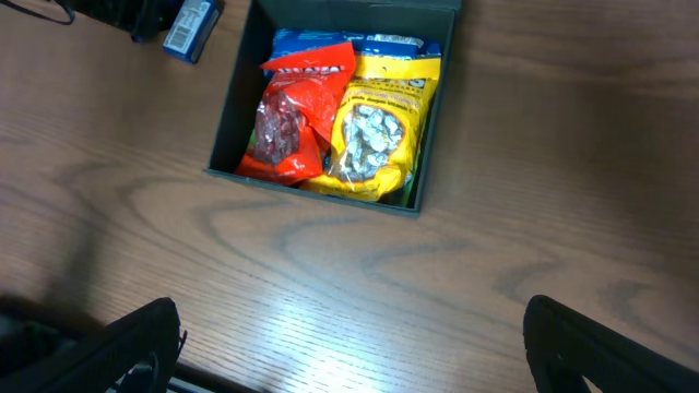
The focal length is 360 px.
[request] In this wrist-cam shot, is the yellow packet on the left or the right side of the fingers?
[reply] right
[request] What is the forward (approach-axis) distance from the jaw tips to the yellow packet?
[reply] about 25.3 cm
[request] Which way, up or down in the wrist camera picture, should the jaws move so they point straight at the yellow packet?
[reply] up
